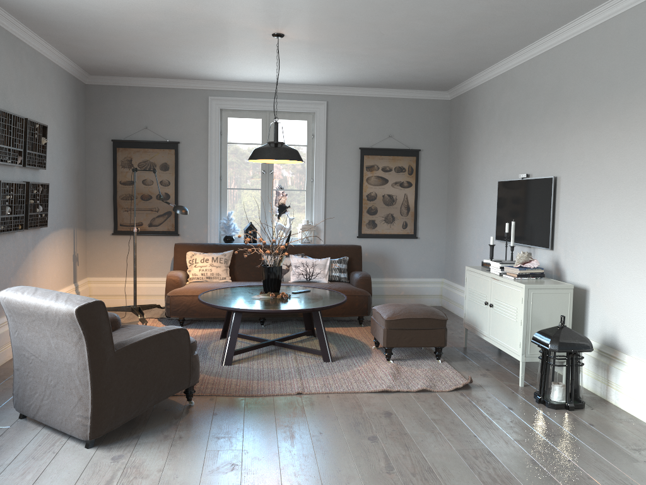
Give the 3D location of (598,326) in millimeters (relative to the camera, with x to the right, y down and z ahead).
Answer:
(1985, 629, 4033)

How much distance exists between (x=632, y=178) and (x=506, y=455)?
201 centimetres

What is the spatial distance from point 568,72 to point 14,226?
183 inches

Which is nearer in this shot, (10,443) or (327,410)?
(10,443)

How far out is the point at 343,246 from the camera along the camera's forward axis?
21.4 ft

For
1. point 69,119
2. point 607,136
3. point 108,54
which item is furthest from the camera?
point 69,119

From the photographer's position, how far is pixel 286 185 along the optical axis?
7.01 m

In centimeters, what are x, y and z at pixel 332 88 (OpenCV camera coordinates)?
(11, -185, 690)

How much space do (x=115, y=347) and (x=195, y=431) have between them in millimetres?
666

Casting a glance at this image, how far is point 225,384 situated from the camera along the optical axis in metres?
4.01

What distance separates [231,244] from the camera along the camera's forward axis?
251 inches

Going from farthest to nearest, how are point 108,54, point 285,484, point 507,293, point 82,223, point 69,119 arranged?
1. point 82,223
2. point 69,119
3. point 108,54
4. point 507,293
5. point 285,484

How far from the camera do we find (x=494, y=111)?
5819 millimetres

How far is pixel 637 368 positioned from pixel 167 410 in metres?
3.00

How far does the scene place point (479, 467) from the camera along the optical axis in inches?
112

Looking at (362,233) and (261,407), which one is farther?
(362,233)

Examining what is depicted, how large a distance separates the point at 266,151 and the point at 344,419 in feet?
7.50

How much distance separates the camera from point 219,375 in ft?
13.8

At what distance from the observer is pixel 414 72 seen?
6.08 meters

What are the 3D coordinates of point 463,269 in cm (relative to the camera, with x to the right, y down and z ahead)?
(167, 36, 662)

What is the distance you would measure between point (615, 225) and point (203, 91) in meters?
4.83

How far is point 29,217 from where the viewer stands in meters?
4.85

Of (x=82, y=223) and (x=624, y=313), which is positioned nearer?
(x=624, y=313)
